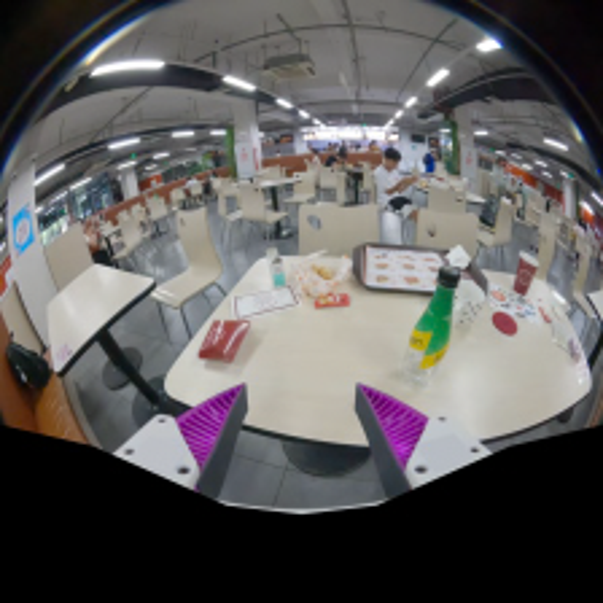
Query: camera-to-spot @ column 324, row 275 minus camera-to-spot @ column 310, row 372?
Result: 7.7 inches
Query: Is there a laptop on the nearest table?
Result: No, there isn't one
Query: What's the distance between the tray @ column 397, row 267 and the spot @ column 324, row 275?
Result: 9.9 inches
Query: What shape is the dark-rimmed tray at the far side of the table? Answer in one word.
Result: Rectangular
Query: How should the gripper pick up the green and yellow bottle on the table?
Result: Grip its sides gently, keeping it upright
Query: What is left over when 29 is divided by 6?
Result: Five
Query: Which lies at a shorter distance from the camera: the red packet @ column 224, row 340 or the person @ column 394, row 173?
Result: the red packet
